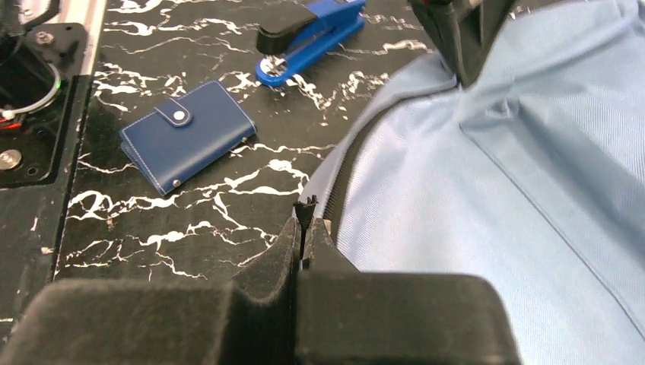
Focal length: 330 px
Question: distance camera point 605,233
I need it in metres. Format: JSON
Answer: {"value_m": 0.21}

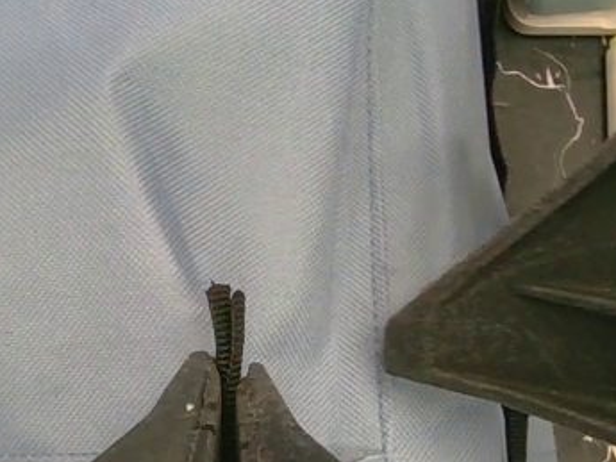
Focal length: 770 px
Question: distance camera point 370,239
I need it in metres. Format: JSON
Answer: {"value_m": 0.19}

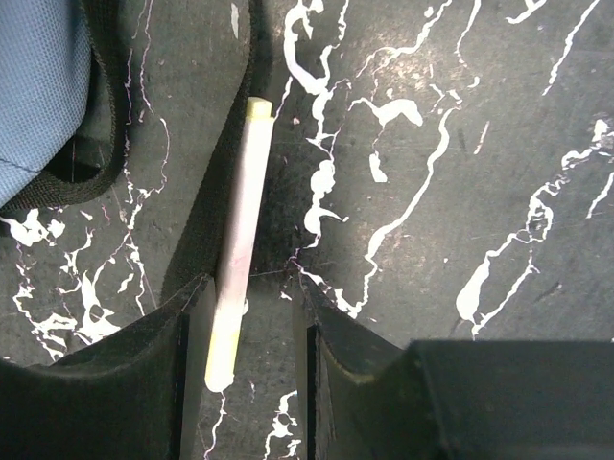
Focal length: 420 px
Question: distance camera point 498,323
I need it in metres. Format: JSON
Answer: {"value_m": 0.17}

